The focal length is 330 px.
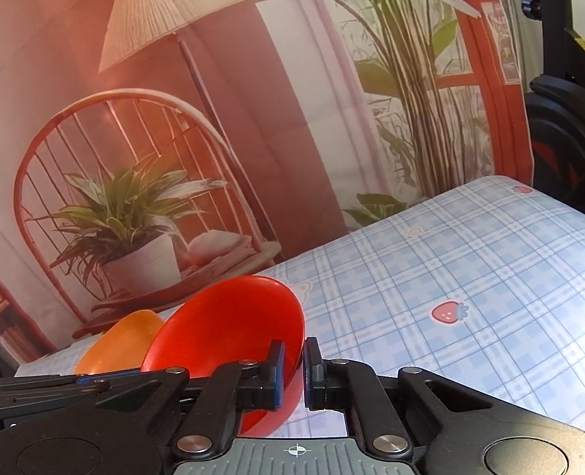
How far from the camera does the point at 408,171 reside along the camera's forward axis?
1.684 ft

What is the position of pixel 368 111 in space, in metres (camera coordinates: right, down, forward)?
(0.111, -0.187, 0.461)

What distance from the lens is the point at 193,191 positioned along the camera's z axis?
483 millimetres

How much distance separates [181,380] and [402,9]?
1.692ft

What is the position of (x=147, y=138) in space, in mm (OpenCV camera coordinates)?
(-207, -145, 434)

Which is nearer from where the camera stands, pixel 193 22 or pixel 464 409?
pixel 464 409

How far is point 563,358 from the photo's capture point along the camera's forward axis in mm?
166

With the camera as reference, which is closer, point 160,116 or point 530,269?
point 530,269

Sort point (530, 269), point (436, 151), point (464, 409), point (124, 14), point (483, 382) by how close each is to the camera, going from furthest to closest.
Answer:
point (436, 151), point (124, 14), point (530, 269), point (483, 382), point (464, 409)

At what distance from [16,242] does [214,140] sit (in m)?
0.422

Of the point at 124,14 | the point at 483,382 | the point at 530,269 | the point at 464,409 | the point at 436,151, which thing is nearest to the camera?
the point at 464,409

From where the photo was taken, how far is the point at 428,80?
438mm

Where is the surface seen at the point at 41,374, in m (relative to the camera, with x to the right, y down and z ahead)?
(-0.453, 0.232, 0.434)

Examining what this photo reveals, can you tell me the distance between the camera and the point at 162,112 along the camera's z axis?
420 mm

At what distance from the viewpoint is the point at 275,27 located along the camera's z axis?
386 mm

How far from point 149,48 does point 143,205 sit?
0.238 metres

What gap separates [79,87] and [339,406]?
50.8cm

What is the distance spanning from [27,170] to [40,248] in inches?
5.80

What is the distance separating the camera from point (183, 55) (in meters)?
0.386

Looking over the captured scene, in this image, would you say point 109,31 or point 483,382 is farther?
point 109,31

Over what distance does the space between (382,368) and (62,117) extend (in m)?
0.522

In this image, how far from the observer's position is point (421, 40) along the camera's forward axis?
40.7 centimetres

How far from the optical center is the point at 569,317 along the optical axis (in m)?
0.188
